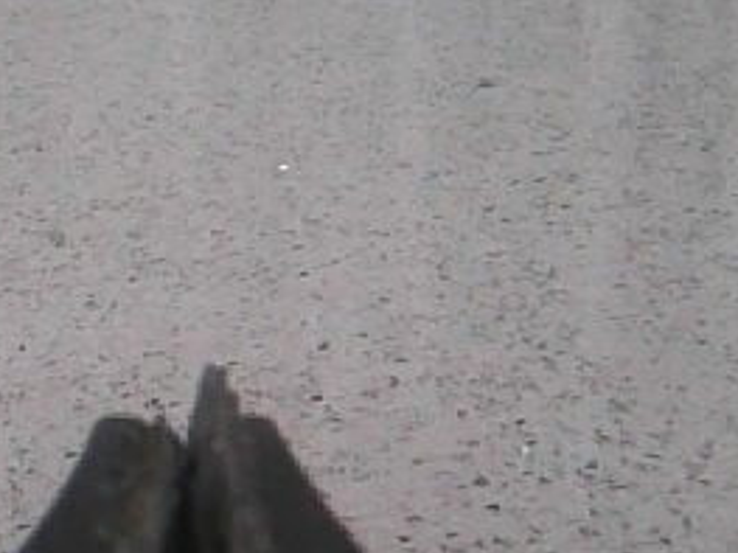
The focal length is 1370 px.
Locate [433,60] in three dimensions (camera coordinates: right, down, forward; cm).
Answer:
(2.1, -7.1, 45.7)

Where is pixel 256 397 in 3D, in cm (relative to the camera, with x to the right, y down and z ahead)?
(-2.3, 2.5, 28.0)

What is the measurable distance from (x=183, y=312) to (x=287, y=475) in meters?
0.21

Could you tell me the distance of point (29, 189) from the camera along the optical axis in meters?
0.37

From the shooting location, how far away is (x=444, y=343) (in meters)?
0.30

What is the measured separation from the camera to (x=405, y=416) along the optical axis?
0.28m

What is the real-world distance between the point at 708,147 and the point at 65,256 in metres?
0.18

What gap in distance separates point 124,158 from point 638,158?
14.2cm

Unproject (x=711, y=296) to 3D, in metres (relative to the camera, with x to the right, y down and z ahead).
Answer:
(0.074, 0.004, 0.317)

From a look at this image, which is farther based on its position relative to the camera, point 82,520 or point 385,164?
point 385,164

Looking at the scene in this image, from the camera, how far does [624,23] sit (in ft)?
1.59

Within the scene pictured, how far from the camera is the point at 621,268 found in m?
0.33

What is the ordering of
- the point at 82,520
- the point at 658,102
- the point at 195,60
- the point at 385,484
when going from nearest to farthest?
1. the point at 82,520
2. the point at 385,484
3. the point at 658,102
4. the point at 195,60

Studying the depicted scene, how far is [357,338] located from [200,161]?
0.10m

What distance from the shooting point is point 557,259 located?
0.33m

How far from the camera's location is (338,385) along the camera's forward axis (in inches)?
11.21

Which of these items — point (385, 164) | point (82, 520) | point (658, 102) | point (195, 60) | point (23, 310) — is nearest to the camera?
point (82, 520)

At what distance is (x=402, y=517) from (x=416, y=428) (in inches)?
1.08

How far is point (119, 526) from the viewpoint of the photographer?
9.7cm

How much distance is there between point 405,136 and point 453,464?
0.16m

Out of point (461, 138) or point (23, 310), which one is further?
point (461, 138)

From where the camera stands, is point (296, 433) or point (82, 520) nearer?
point (82, 520)

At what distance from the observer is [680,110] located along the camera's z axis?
414mm
